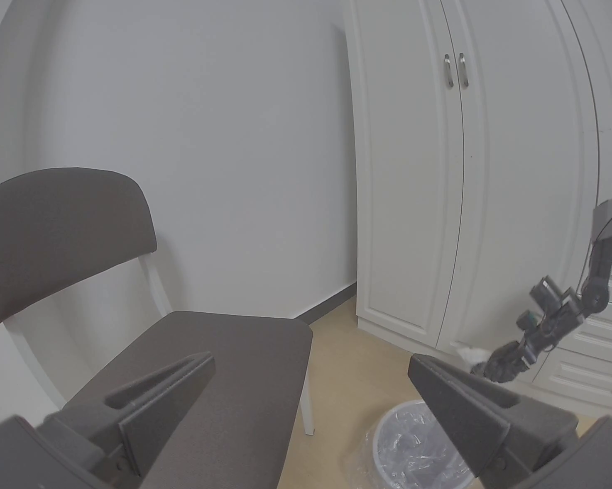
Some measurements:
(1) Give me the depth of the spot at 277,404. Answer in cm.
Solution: 24.3
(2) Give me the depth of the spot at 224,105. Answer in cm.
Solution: 62.1
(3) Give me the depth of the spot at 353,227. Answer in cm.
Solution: 121.5
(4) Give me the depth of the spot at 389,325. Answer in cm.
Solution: 86.4
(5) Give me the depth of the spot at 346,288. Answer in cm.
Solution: 125.8
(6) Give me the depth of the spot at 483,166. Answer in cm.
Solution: 48.1
